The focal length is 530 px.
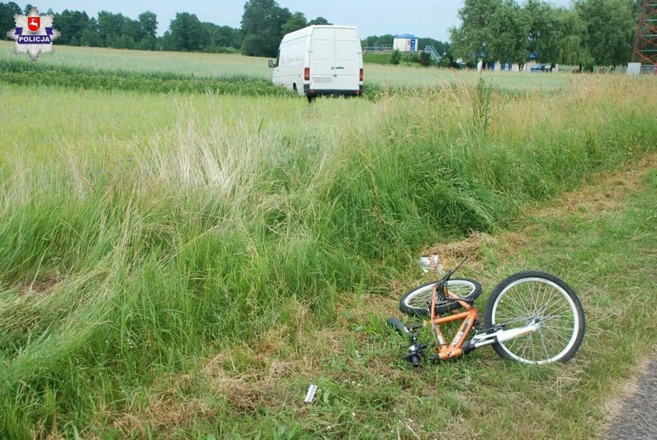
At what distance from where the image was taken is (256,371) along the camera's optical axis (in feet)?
11.2

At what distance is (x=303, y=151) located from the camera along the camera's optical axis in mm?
6367

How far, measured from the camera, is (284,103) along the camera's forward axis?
14203mm

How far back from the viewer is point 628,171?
9086 mm

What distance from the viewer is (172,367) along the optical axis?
3.33 meters

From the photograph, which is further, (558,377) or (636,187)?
(636,187)

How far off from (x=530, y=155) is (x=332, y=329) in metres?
5.20

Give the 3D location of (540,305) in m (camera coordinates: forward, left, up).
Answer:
(3.72, -1.50, -0.60)

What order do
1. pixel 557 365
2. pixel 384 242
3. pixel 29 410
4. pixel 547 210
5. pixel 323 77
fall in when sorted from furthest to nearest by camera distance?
1. pixel 323 77
2. pixel 547 210
3. pixel 384 242
4. pixel 557 365
5. pixel 29 410

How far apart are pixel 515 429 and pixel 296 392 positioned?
1.26 metres

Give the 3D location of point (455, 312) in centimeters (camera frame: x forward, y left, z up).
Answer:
(403, -97, -71)

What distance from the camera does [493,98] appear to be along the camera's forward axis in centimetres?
884

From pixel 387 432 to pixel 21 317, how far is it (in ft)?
8.16

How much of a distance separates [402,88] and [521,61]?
6384 centimetres

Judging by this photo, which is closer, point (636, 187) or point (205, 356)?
point (205, 356)

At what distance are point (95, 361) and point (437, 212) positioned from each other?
13.5 feet

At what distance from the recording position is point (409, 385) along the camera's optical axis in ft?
10.9

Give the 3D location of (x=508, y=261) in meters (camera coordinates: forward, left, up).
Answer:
(5.35, -1.83, -0.42)

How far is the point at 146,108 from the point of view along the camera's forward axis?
1063 centimetres

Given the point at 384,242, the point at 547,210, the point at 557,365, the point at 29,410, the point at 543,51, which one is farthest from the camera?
the point at 543,51

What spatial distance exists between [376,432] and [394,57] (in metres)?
80.5

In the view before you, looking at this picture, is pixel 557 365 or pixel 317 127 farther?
pixel 317 127

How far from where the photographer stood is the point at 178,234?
14.7 feet
